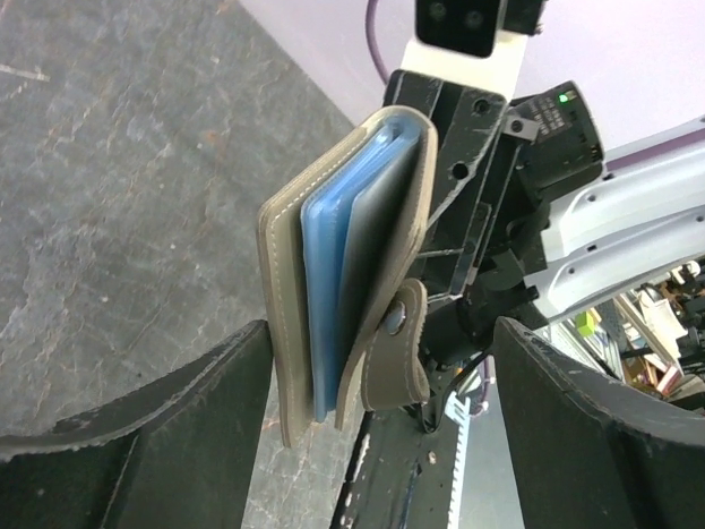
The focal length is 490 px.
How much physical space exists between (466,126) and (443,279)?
75mm

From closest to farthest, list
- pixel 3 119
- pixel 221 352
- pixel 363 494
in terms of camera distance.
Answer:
pixel 221 352 < pixel 3 119 < pixel 363 494

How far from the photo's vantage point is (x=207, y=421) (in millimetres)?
94

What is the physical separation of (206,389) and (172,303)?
29.0 centimetres

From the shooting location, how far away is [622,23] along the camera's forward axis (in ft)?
1.882

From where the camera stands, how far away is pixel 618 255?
407mm

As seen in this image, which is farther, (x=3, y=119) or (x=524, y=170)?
(x=3, y=119)

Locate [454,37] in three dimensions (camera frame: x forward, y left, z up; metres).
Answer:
(0.237, -0.050, 0.111)

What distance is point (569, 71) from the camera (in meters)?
0.622

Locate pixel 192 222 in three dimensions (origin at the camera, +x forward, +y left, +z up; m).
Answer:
(0.416, 0.131, 0.035)

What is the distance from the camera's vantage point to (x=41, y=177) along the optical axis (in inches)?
13.61

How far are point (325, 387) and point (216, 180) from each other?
1.160 ft

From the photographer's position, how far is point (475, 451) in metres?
0.524

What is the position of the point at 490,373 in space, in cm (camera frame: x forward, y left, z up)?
(59.9, -17.3, -13.6)

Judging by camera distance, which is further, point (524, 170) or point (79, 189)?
point (79, 189)

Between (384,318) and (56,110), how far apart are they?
358 millimetres

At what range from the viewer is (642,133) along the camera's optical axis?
0.639 meters

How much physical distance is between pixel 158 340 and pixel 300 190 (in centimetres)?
26.3

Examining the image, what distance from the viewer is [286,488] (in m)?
0.352

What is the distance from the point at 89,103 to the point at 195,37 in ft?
0.621

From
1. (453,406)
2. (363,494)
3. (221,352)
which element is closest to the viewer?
(221,352)

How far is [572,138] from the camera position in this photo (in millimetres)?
284

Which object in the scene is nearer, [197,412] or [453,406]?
[197,412]
